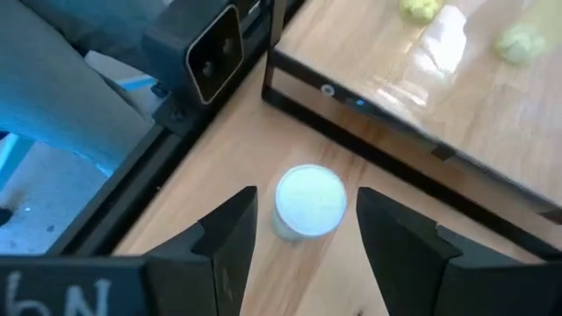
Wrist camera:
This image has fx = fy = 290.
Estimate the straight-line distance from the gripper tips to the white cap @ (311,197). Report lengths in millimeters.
8 millimeters
